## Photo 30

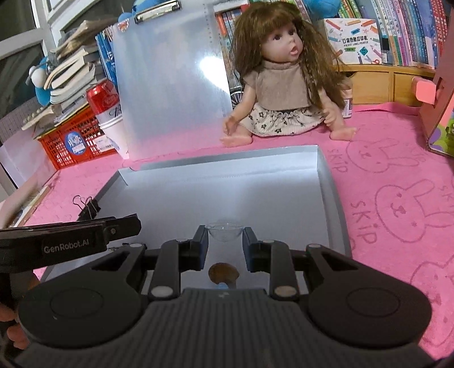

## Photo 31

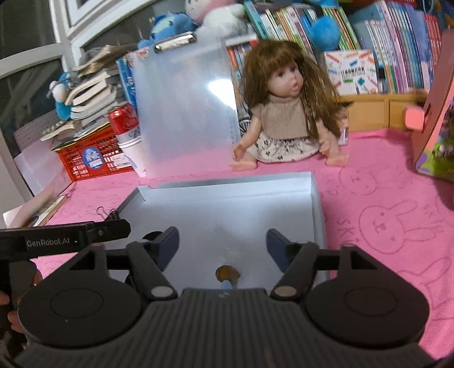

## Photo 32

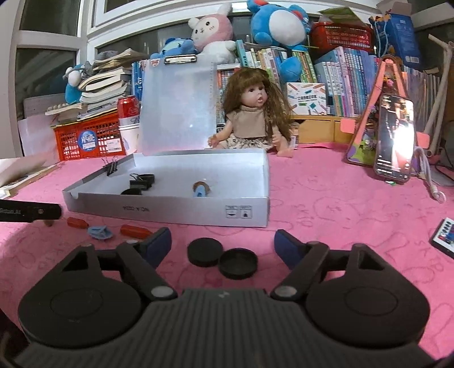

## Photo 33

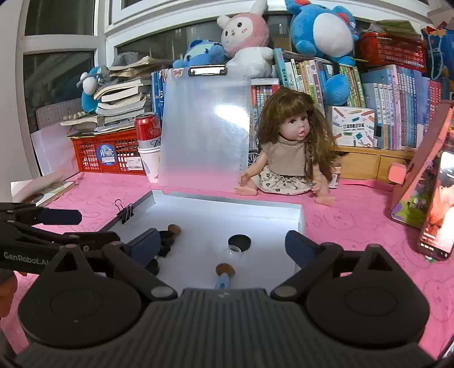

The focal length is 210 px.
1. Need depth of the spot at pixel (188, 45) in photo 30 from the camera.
roughly 0.338 m
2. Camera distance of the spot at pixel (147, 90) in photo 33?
roughly 0.543 m
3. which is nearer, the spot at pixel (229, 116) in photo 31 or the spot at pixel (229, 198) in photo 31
the spot at pixel (229, 198) in photo 31
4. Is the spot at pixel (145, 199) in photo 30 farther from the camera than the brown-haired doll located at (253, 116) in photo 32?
no
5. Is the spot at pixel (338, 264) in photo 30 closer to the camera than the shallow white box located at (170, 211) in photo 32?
yes
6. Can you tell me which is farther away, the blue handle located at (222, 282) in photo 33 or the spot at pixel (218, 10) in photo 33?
the spot at pixel (218, 10) in photo 33
